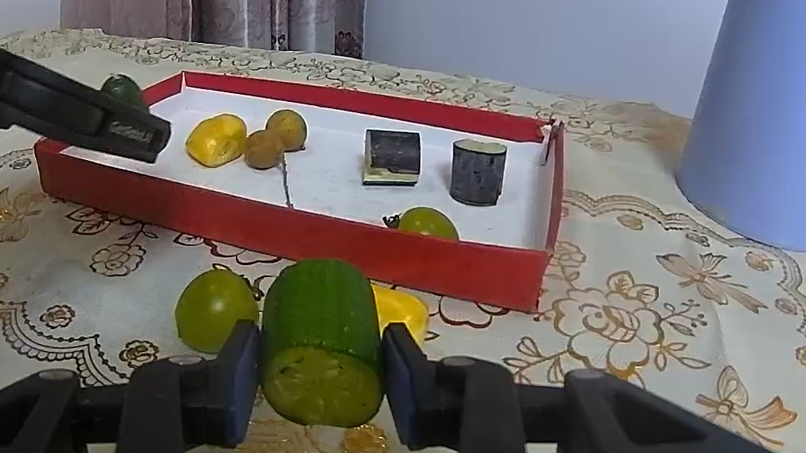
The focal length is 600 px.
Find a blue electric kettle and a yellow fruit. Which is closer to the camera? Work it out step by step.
Blue electric kettle: at (777, 143), depth: about 31.8 cm
Yellow fruit: at (216, 140), depth: about 39.9 cm
Comparison: 31.8 < 39.9
Closer: blue electric kettle
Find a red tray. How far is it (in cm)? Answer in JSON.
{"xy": [498, 273], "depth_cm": 26.6}
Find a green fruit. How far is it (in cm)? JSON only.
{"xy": [322, 366], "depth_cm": 12.2}
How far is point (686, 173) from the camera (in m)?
0.40
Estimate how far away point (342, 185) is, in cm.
38.8
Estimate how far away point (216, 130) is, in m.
0.40
